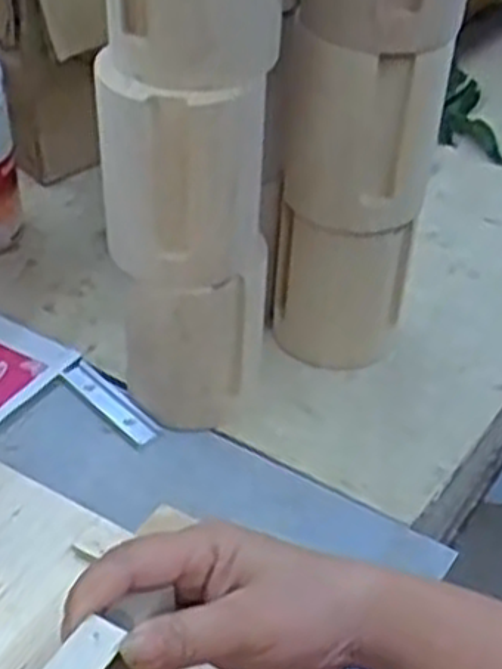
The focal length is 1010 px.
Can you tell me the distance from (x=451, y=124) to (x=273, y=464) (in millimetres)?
400

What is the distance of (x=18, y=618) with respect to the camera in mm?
442

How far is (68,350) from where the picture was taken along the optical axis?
0.63m

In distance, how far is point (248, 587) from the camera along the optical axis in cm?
35.7

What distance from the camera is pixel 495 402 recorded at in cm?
61.5

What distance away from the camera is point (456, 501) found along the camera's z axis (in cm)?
57.4

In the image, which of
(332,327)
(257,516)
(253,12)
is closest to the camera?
(253,12)

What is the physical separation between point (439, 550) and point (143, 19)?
29.6cm

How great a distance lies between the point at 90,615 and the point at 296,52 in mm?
322

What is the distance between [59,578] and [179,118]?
8.52 inches

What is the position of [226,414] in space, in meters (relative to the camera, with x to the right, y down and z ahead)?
(-0.014, 0.047, 0.583)

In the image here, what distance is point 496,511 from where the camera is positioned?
1446 millimetres

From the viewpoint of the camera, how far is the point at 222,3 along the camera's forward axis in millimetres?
453

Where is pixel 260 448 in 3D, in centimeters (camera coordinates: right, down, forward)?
(0.5, 6.6, 57.6)

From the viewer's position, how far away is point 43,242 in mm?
716

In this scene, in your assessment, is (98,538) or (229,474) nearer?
(98,538)

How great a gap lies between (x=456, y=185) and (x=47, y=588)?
1.563ft

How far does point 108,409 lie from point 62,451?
0.133 ft

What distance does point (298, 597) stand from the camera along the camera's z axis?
35.6 centimetres

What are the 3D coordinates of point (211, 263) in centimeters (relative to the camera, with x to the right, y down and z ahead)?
(-2.0, -3.4, 52.1)

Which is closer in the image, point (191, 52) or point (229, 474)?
point (191, 52)

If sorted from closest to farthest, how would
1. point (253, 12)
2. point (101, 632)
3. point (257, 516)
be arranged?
point (101, 632)
point (253, 12)
point (257, 516)

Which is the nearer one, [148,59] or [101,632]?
[101,632]
